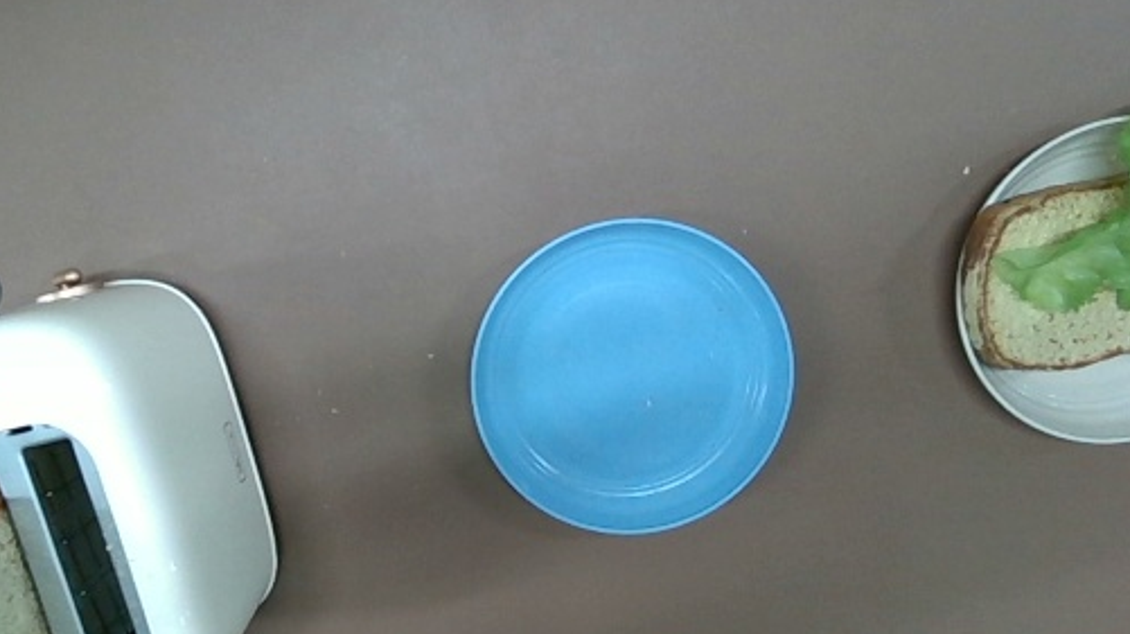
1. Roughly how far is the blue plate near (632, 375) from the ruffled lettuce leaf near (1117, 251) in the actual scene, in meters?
About 0.29m apart.
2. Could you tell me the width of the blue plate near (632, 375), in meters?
Just about 0.20m.
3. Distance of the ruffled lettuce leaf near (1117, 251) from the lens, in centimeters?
Depth: 50cm.
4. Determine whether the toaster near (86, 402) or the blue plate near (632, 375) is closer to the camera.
Going with the toaster.
